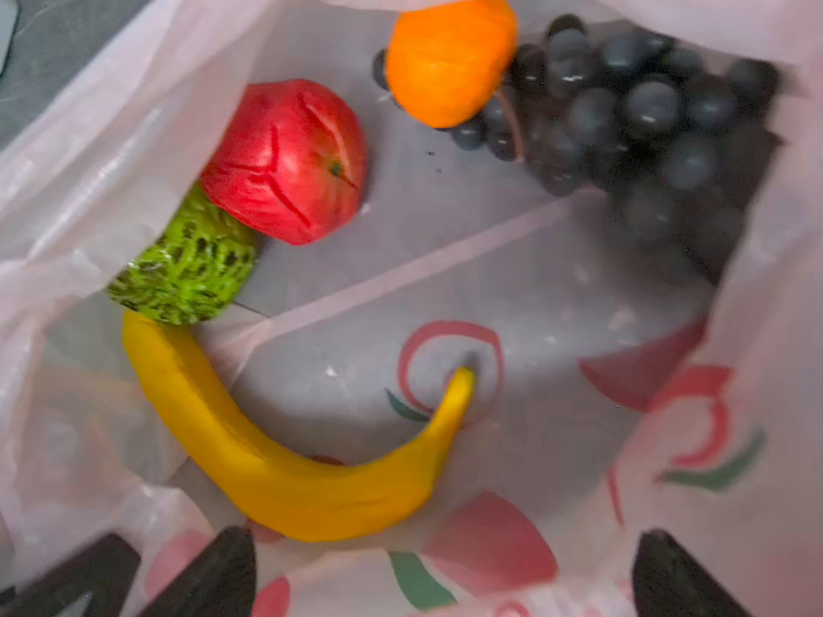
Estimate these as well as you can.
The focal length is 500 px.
The image puts the bumpy green ball at a depth of 9 in.
Distance from the fingertips to the red apple at (286, 170): 6 in.
From the hand's current position, the bumpy green ball is to the left.
